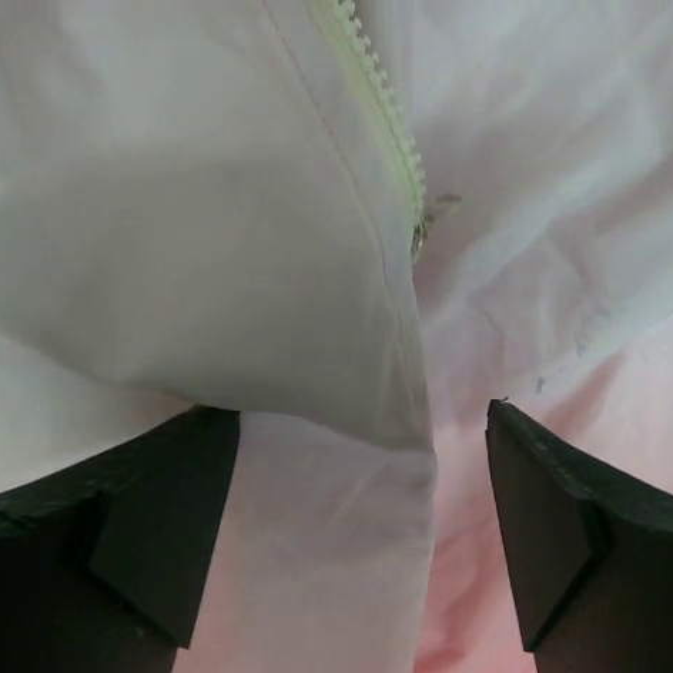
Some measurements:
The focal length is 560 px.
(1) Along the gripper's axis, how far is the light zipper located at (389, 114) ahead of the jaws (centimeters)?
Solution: 3.0 cm
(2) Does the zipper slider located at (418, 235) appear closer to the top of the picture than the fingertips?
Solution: yes
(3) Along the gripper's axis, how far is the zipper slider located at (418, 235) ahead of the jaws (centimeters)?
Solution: 2.7 cm
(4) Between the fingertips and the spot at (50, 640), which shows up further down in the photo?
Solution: the spot at (50, 640)
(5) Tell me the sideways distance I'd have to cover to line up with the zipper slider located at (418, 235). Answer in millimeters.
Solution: right 15 mm
